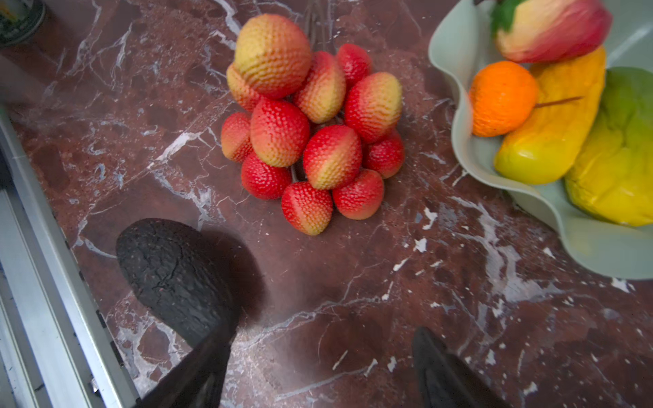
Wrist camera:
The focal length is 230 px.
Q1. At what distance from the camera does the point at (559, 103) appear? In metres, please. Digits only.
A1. 0.155

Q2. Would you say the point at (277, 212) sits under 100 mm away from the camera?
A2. No.

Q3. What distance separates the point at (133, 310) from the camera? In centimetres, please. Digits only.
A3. 17.5

